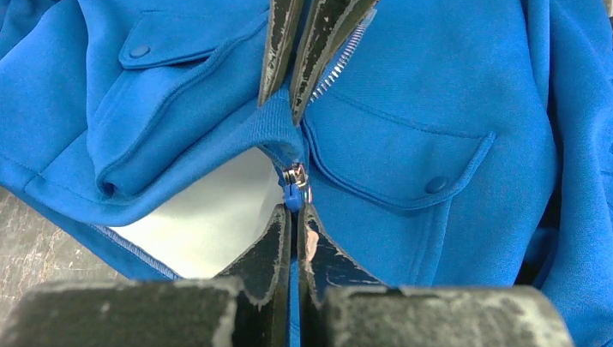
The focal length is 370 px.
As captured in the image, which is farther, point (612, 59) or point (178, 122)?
point (612, 59)

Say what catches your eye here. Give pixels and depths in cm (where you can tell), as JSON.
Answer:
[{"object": "zipper slider", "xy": [297, 176], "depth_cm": 13.7}, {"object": "pale zipper", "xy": [341, 61]}]

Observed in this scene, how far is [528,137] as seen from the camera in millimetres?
242

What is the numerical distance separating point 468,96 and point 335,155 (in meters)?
0.11

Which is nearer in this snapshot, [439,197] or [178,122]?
[178,122]

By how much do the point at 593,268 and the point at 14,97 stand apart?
0.40 meters

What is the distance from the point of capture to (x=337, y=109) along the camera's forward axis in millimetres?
306

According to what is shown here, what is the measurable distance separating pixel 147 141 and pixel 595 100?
0.913 feet

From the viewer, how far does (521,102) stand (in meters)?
0.25

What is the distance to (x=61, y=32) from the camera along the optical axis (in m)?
0.31

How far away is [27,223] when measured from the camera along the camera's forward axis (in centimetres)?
31.3

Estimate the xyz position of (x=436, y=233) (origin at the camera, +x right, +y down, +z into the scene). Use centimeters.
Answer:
(8.7, 4.0, 24.8)

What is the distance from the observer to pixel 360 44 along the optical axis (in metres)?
0.32

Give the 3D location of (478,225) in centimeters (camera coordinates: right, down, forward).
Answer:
(10.9, 3.3, 23.5)

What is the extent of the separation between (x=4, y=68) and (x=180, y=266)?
206mm

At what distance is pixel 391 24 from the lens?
1.066 ft

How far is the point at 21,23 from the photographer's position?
35.0 cm

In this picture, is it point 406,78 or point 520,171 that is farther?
point 406,78
